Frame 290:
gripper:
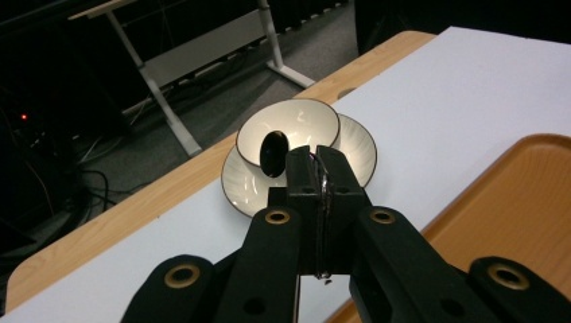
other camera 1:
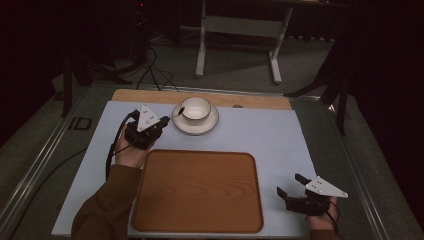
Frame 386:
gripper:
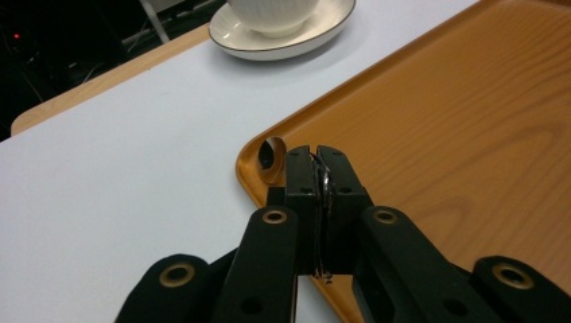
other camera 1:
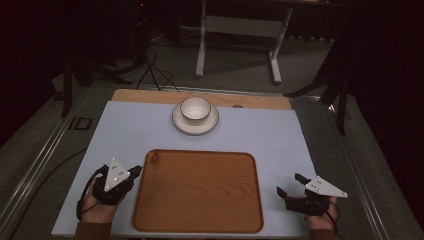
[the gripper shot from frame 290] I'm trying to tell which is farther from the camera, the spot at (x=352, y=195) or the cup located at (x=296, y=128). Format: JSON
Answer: {"value": "cup located at (x=296, y=128)"}
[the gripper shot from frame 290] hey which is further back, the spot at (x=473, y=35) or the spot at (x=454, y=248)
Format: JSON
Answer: {"value": "spot at (x=473, y=35)"}
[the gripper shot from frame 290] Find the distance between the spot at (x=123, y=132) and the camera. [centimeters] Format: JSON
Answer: {"value_cm": 156.9}
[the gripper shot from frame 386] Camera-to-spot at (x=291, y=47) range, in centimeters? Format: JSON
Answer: {"value_cm": 30.2}
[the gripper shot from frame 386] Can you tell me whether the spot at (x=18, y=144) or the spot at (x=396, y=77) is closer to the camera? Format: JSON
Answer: {"value": "spot at (x=396, y=77)"}
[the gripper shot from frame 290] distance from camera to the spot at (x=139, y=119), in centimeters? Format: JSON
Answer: {"value_cm": 192.0}
